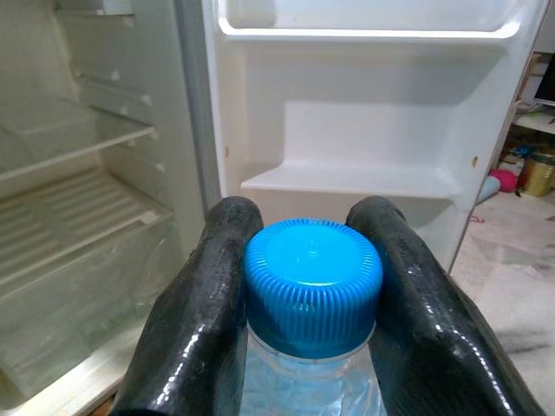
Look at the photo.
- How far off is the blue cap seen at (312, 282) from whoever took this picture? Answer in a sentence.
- Measured from the camera, the blue cap seen at (312, 282) is 6.6 cm away.
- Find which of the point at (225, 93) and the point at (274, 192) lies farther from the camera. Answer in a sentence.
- Of the two, the point at (225, 93) and the point at (274, 192), the farther is the point at (274, 192).
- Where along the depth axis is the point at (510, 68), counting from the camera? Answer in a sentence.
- The point at (510, 68) sits 38.1 cm from the camera.
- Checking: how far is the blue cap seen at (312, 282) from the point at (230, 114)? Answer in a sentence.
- Going straight from the blue cap seen at (312, 282) to the point at (230, 114) covers 43.9 cm.
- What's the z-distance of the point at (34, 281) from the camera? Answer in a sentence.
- The point at (34, 281) appears at a camera distance of 54.5 cm.
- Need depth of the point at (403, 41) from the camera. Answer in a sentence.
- The camera is separated from the point at (403, 41) by 38.0 cm.
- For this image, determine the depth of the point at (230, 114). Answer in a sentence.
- Along the camera's viewing axis, the point at (230, 114) is 47.7 cm out.
